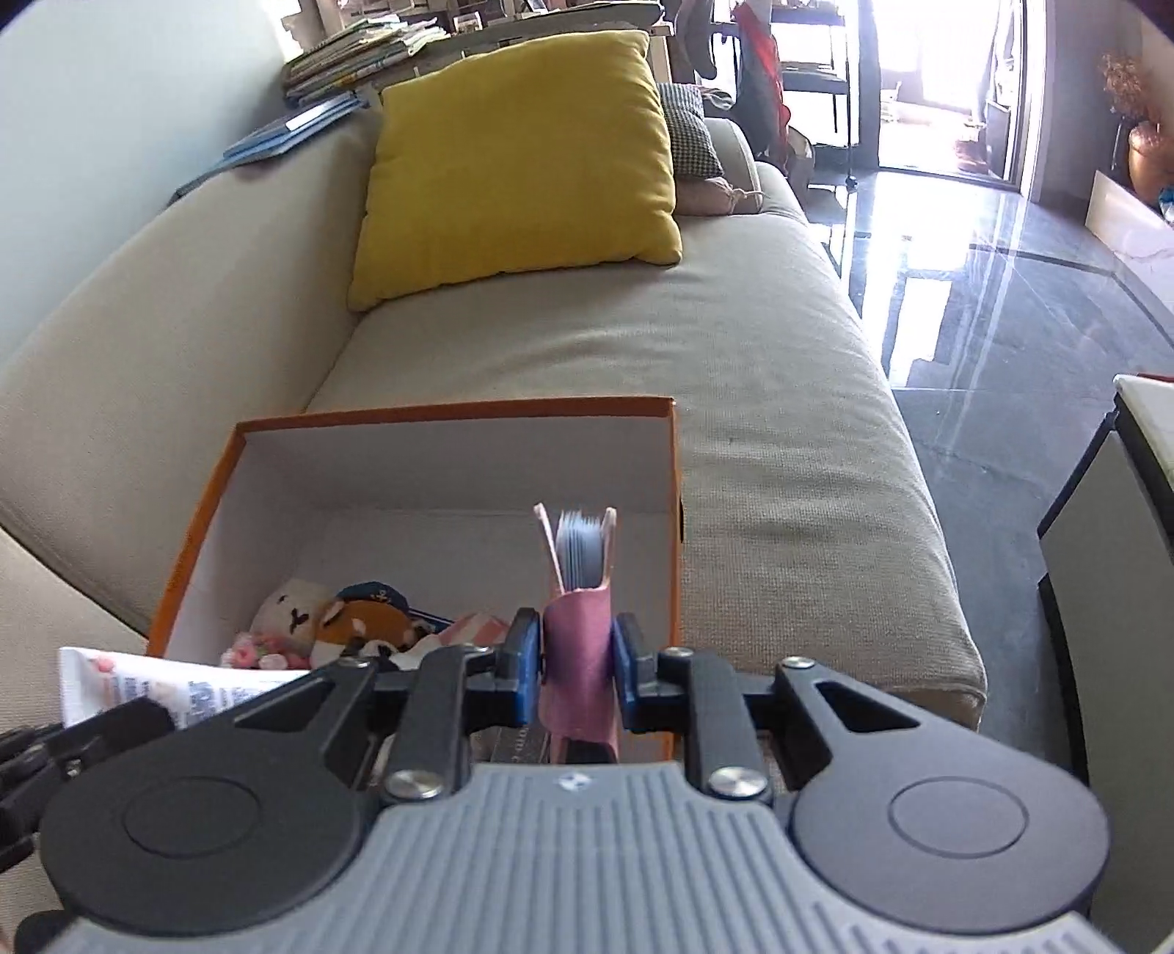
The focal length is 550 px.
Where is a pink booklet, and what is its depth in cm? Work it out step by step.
Location: (579, 638)
Edges: (544, 634), (611, 634)
Size in the image = 611 - 544 = 67 px
Physical size ≈ 1.6 cm
Depth = focal length · physical size / size in the image = 550 · 1.6 / 67 = 13.1 cm
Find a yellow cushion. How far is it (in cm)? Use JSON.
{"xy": [513, 161], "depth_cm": 60.0}
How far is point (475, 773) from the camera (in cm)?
6.1
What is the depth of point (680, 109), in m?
0.67
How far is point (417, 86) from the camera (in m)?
0.61
